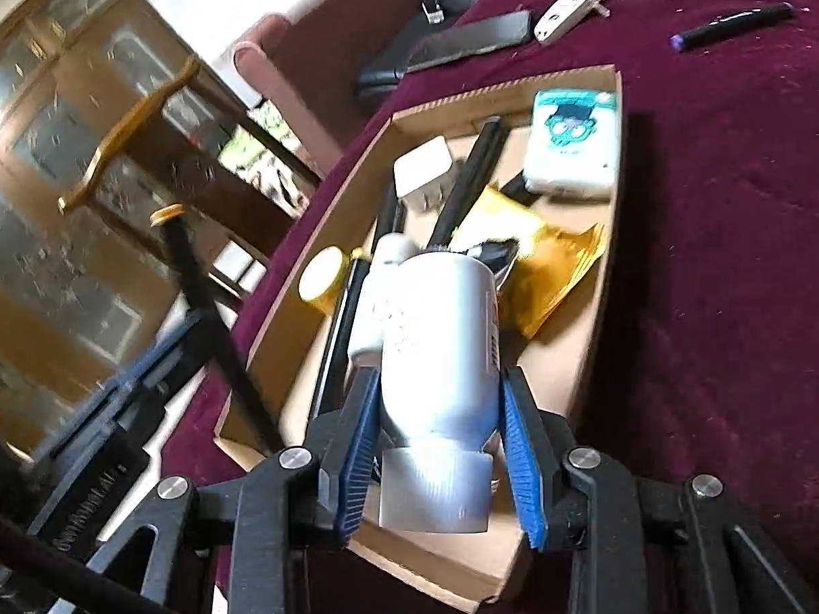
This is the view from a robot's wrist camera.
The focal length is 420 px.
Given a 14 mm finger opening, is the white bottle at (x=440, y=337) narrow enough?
no

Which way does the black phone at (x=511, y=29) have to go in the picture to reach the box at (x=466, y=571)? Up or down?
down

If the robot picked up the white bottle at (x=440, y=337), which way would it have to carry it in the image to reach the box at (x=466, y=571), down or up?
down

